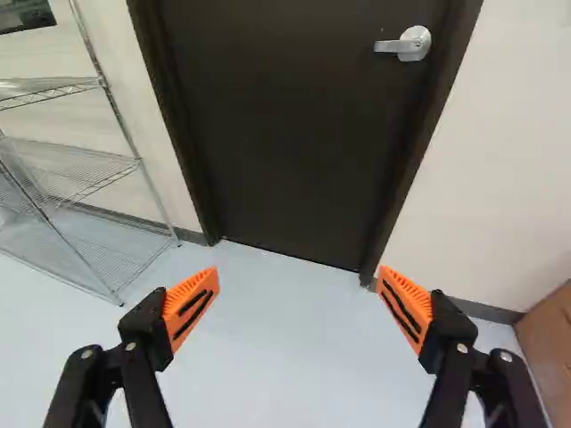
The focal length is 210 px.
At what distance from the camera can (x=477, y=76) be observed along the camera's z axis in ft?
1.775

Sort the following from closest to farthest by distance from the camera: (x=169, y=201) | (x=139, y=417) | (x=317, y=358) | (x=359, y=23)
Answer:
(x=139, y=417), (x=359, y=23), (x=317, y=358), (x=169, y=201)

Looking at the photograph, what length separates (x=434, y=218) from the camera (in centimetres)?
80.8

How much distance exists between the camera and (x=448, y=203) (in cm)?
75.2

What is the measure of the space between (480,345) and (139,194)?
6.259 ft

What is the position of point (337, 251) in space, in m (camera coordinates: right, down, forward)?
(0.238, 0.149, 1.153)

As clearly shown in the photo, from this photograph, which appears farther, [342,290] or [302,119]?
[342,290]

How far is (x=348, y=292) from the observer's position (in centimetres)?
110.5

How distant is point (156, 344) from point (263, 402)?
0.868 meters

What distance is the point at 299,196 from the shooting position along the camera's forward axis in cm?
102.4

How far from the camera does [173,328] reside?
4.90 inches

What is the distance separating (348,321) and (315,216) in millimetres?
517

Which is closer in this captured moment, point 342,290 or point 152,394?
point 152,394

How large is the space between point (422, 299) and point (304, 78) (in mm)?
794

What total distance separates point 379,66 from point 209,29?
24.18 inches

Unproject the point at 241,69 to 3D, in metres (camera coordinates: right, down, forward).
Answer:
(-0.196, -0.579, 0.792)

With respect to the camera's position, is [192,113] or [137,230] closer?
[192,113]

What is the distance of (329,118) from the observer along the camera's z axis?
762mm

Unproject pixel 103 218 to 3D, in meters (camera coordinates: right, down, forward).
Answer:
(-1.335, -0.033, 1.477)

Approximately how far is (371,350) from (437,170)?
755 mm

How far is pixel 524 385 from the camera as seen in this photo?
0.275 ft

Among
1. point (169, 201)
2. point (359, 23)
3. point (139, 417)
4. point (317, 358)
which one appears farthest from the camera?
point (169, 201)

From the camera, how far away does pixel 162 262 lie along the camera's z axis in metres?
1.229
